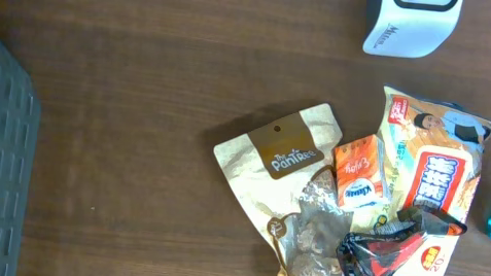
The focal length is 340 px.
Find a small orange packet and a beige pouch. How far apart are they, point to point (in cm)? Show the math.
Small orange packet: pixel (363, 192), depth: about 35.1 cm
Beige pouch: pixel (276, 160), depth: about 36.9 cm
Gap in the image plane: about 9.6 cm
Depth gap = 36.9 - 35.1 = 1.8 cm
Distance = sqrt(gap in the image plane^2 + depth gap^2) = sqrt(9.6^2 + 1.8^2) = 9.8 cm
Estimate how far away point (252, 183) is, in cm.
36.2
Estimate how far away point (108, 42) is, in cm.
41.3
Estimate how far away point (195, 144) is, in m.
0.404
